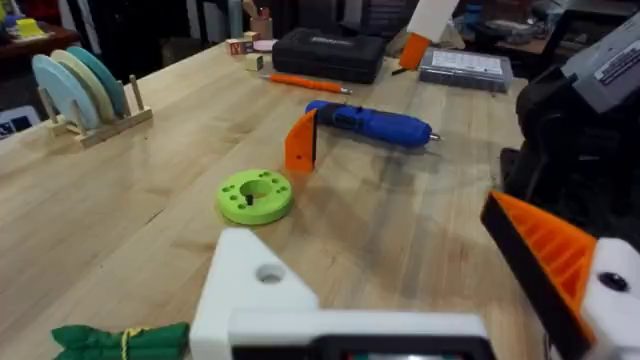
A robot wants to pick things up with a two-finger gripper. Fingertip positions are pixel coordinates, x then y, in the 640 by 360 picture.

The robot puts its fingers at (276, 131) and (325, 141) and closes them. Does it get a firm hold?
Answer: No

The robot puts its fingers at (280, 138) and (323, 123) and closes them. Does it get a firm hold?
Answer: Yes

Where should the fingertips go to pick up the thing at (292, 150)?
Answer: [[278, 128], [328, 136]]

